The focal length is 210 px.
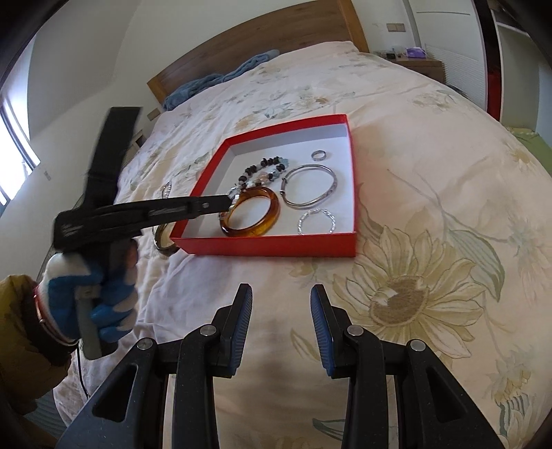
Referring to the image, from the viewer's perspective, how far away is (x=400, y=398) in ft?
0.168

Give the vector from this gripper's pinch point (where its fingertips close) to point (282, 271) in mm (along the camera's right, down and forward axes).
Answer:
(0, -3, 66)

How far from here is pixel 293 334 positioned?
0.508 feet

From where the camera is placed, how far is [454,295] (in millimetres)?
114

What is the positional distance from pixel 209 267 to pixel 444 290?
0.230 meters

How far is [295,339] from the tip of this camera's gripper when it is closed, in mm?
51

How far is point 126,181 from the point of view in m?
0.754

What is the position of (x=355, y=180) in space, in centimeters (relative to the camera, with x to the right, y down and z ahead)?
(7.3, -5.4, 19.7)

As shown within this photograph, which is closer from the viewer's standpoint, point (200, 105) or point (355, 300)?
point (355, 300)

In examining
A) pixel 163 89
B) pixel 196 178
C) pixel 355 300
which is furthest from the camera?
pixel 163 89

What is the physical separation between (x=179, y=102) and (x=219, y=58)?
0.522 meters

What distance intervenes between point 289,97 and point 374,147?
0.392 metres

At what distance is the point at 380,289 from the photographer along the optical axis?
5.89 inches

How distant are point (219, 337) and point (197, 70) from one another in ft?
6.532

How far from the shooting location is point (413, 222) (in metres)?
0.165

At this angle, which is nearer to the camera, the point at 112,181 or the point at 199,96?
the point at 112,181

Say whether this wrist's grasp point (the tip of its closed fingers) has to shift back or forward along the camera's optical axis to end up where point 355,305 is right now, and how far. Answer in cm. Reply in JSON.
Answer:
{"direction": "forward", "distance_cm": 2.3}

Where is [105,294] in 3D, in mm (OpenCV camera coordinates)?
(-146, 49, 127)

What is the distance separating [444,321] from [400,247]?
0.074 metres

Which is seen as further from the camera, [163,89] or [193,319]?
[163,89]

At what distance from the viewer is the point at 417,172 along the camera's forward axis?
18.6 centimetres

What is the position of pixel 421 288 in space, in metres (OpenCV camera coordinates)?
(0.106, 0.040, 0.132)

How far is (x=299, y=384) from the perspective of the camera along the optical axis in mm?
126

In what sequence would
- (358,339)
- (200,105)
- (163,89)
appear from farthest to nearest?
(163,89) → (200,105) → (358,339)

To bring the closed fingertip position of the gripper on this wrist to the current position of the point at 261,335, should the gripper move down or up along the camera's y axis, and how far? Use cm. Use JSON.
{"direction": "down", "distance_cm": 4.7}

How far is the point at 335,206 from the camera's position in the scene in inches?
8.62

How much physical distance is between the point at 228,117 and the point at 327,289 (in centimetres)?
63.7
